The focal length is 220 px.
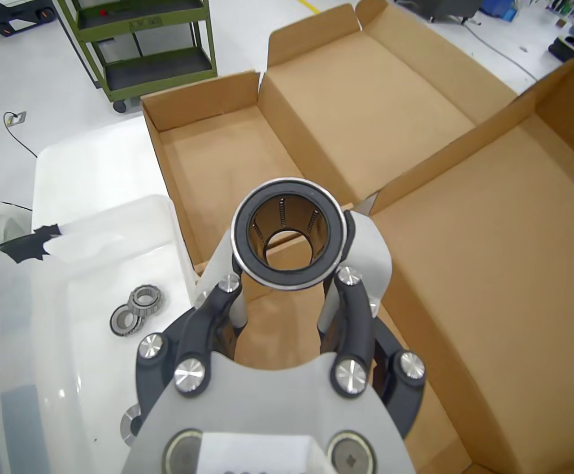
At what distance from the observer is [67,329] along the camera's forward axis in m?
0.25

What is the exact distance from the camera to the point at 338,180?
286 millimetres

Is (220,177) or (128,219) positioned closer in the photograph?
(128,219)

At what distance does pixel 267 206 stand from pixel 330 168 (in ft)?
0.73

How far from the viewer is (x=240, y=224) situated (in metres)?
0.09

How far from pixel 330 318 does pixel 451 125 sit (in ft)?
1.11

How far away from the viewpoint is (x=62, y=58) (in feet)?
4.85

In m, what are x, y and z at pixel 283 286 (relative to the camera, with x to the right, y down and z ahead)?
(0.001, 0.024, 0.086)

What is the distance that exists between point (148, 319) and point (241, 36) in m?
2.18

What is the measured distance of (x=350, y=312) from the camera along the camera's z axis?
0.239 ft

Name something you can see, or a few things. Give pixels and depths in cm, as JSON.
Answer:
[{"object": "metal cylindrical sleeve bearing", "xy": [289, 239], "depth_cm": 24.2}]

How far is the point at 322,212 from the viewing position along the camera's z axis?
0.09m

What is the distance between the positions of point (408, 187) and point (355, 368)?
8.40 inches

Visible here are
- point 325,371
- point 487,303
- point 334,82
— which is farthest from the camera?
point 334,82

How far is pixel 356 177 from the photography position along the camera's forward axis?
0.28 meters

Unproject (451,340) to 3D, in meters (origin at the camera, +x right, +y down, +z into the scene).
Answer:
(0.165, 0.108, 0.193)

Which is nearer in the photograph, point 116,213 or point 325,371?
point 325,371

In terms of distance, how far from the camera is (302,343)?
0.835 feet
